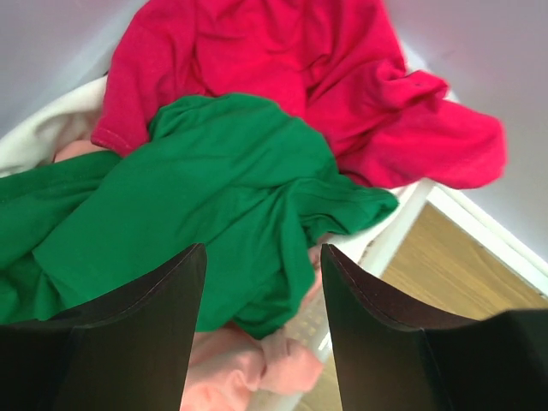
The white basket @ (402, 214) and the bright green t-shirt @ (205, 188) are 15.4 centimeters apart.
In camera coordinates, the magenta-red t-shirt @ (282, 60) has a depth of 29.9 centimeters.
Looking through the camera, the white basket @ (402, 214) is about 26.5 centimeters away.
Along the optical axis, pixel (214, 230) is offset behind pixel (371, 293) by 14.9 centimeters.
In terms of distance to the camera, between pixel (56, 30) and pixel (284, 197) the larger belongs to pixel (284, 197).
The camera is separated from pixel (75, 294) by 21.2 centimeters.
